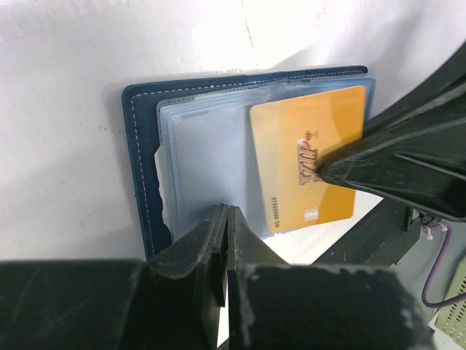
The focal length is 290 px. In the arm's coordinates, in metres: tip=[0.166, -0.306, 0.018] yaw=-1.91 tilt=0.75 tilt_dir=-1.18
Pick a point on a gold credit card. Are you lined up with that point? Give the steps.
Gold credit card: at (296, 130)
Going straight down, the gripper lands at: (216, 200)
Gap right in the image ≈ 0.034 m
Gap up in the image ≈ 0.039 m
Image right, in the arm's axes = (cos(yaw), sin(yaw)) = (cos(-1.91), sin(-1.91)) = (-0.333, -0.943)
Image up, in the arm's axes = (-sin(yaw), cos(yaw)) = (0.943, -0.333)
Move = gap right × image right + gap up × image up = 0.034 × (-0.333, -0.943) + 0.039 × (0.943, -0.333) = (0.025, -0.045) m
New position = tip + move = (0.166, -0.306) + (0.025, -0.045) = (0.191, -0.351) m
Distance to move = √(0.025² + (-0.045)²) = 0.051 m
Lined up (within 0.02 m)? 0.051 ≥ 0.02, so no
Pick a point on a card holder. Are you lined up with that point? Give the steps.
Card holder: at (141, 98)
Going straight down, the gripper lands at: (216, 200)
Gap right in the image ≈ -0.034 m
Gap up in the image ≈ 0.058 m
Image right, in the arm's axes = (cos(yaw), sin(yaw)) = (cos(-1.91), sin(-1.91)) = (-0.333, -0.943)
Image up, in the arm's axes = (-sin(yaw), cos(yaw)) = (0.943, -0.333)
Move = gap right × image right + gap up × image up = -0.034 × (-0.333, -0.943) + 0.058 × (0.943, -0.333) = (0.066, 0.013) m
New position = tip + move = (0.166, -0.306) + (0.066, 0.013) = (0.232, -0.293) m
Distance to move = √(0.066² + 0.013²) = 0.067 m
Lined up (within 0.02 m)? 0.067 ≥ 0.02, so no
